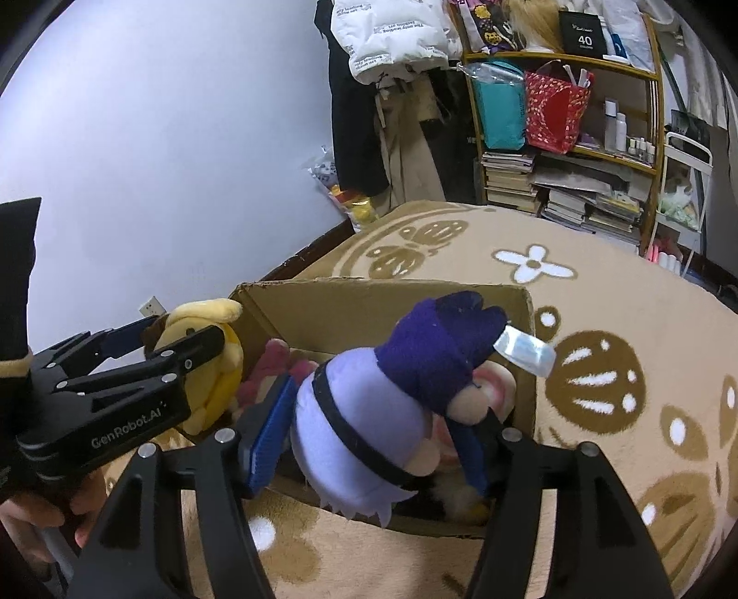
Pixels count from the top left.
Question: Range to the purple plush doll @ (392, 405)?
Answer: 8.8 centimetres.

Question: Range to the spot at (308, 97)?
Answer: 92.1 centimetres.

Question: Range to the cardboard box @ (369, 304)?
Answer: 21.4 centimetres.

